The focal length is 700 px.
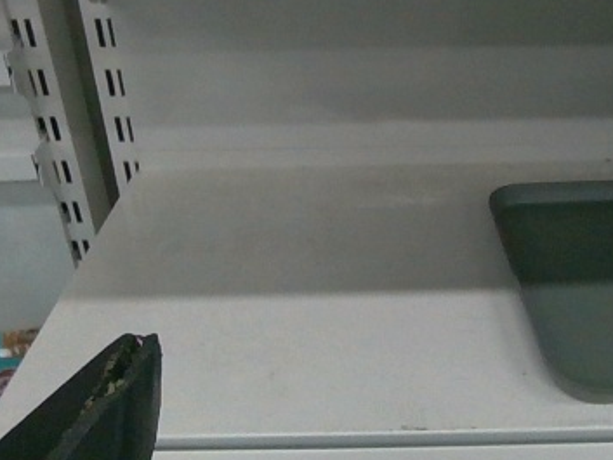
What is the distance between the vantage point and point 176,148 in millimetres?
722

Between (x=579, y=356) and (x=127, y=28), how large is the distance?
49.0cm

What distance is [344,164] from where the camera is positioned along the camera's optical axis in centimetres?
71.1

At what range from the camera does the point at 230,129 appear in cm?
71.4

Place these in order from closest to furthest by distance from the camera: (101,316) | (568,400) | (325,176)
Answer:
(568,400), (101,316), (325,176)

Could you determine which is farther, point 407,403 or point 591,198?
point 591,198

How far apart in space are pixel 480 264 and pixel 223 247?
0.702 feet

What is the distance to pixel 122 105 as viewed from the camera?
0.70m

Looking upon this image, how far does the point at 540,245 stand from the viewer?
566mm

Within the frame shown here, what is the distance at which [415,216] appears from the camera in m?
0.62

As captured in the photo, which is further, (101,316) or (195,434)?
(101,316)

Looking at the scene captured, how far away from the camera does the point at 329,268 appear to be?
0.57 m

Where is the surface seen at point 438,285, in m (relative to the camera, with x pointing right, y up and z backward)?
(0.102, -0.042, -0.536)

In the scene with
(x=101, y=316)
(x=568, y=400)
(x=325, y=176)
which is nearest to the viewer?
(x=568, y=400)

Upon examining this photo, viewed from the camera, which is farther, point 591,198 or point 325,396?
point 591,198

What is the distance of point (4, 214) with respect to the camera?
75.5 cm

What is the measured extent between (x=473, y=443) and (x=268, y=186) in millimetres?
342

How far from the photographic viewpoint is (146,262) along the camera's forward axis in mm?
592

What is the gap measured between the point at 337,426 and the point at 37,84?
17.63 inches

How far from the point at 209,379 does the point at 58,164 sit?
1.178ft

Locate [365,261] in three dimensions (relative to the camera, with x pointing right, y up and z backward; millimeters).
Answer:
(48, -24, -567)

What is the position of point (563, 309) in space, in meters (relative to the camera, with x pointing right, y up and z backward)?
(0.183, -0.057, -0.490)

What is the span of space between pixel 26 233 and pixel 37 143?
11.3 centimetres
